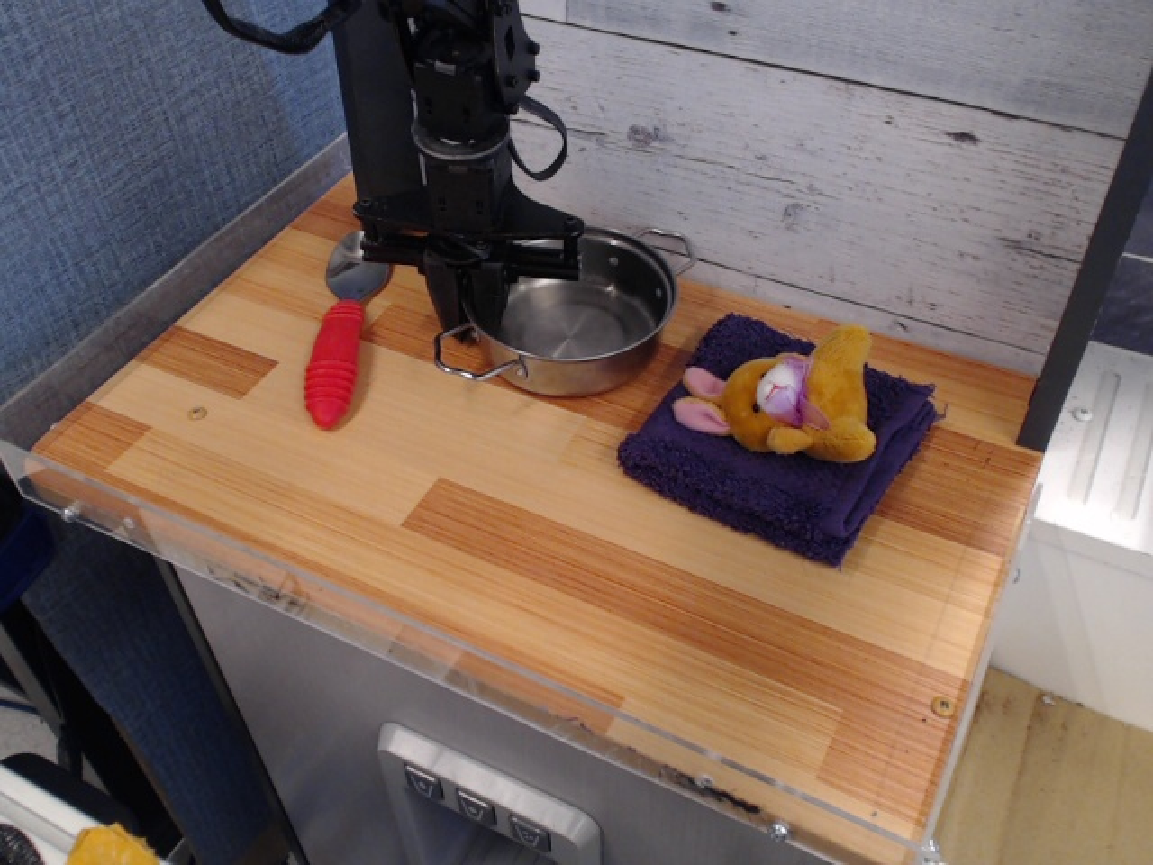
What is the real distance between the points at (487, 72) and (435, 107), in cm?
2.7
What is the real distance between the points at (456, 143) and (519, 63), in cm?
4.0
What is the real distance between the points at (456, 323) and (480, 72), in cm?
13.9
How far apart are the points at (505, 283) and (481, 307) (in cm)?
2.0
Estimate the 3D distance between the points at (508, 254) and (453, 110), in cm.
7.8
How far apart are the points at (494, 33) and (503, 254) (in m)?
0.113
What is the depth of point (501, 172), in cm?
47.4
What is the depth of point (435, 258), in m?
0.488
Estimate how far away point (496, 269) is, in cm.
48.7
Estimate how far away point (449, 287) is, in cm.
49.8
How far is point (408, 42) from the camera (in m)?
0.421
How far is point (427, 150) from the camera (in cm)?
43.9
